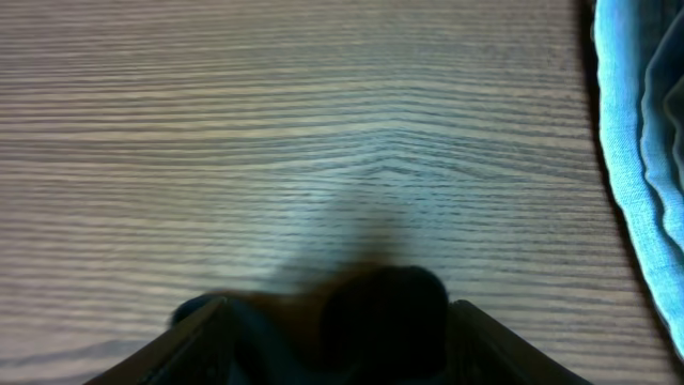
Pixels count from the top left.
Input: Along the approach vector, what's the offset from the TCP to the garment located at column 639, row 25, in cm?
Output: ~8.1 centimeters
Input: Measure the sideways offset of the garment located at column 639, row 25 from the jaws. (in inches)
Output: 4.7 inches to the right
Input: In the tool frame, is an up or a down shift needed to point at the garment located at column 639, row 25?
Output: up
